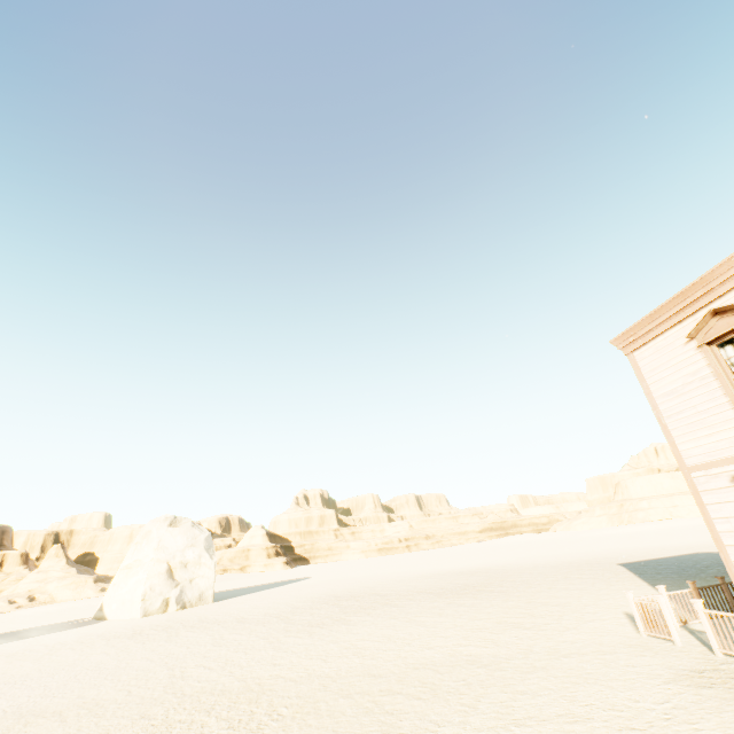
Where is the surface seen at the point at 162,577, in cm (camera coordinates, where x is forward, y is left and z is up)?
(2830, 1578, -1623)

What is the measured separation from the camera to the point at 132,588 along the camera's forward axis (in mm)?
27469

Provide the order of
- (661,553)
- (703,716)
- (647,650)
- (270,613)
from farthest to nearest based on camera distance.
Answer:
(661,553), (270,613), (647,650), (703,716)

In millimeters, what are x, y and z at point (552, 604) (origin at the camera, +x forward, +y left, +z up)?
(14453, -7294, -9372)

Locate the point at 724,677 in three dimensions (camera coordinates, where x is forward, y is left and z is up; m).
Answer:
(6.79, -6.61, -5.74)

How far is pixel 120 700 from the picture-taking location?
942cm

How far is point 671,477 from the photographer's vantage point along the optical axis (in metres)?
79.0

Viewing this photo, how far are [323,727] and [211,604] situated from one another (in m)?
27.3

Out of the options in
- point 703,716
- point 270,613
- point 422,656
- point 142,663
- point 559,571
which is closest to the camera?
point 703,716

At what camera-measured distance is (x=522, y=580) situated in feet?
71.4

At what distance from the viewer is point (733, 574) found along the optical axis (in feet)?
24.0

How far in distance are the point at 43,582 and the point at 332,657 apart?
69.9 metres

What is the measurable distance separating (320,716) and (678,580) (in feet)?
57.3

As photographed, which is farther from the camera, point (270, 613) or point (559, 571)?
point (559, 571)

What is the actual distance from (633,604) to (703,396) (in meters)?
6.05

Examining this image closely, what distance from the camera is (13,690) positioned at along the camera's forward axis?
11.4m

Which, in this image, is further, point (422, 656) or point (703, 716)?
point (422, 656)

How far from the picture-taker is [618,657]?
27.3 ft

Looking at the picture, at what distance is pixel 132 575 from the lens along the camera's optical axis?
28.5 meters

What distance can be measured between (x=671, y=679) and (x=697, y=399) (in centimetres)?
547

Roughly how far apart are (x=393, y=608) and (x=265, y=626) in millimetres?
6067

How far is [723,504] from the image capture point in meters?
7.48
